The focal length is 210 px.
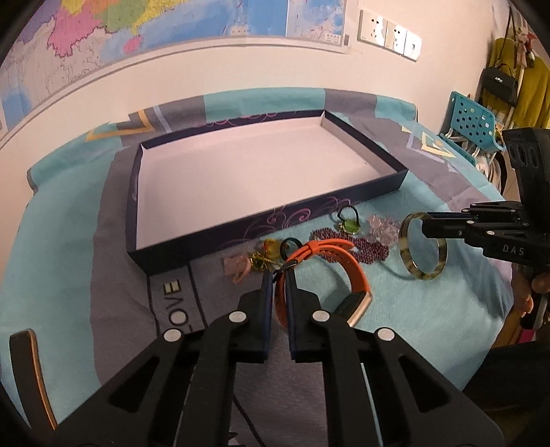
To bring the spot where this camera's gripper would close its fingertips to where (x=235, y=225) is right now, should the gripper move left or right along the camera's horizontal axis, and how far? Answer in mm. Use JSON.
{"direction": "left", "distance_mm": 30}

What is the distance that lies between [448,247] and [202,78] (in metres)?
0.450

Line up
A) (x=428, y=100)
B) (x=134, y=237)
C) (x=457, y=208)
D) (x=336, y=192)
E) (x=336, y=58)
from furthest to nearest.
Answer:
(x=428, y=100)
(x=336, y=58)
(x=457, y=208)
(x=336, y=192)
(x=134, y=237)

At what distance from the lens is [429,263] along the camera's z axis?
16.8 cm

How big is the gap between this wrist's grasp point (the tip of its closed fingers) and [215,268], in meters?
0.055

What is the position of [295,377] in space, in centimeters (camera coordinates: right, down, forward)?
(1.2, 9.8, 10.7)

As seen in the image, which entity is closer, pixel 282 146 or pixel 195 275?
pixel 195 275

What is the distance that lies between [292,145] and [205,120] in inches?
7.14

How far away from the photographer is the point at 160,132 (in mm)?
318

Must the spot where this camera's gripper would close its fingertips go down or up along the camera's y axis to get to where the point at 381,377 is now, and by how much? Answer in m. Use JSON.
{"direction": "down", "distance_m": 0.017}

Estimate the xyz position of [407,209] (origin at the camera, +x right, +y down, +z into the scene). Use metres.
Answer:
(0.154, -0.015, 0.215)

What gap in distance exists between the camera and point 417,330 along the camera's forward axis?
0.126 metres

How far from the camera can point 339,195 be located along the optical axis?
7.28 inches

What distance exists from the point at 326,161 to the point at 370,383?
0.249m

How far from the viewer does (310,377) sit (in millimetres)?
108

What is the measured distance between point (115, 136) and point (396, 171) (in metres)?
0.455

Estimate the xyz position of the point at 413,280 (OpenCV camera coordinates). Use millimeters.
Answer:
(122, 52, 156)

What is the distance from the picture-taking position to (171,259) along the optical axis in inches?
5.68

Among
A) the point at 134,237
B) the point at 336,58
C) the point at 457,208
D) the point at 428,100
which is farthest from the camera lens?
the point at 428,100

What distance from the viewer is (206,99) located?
316 millimetres

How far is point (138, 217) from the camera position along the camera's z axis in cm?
17.7

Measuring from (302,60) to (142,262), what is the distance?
0.436 metres

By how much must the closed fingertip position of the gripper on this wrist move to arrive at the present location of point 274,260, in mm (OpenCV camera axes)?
(-2, -6, 28)

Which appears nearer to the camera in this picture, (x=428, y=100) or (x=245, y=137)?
(x=245, y=137)

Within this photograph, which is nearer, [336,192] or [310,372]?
[310,372]

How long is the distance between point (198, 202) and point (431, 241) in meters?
0.250

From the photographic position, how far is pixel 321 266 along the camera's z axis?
164 millimetres
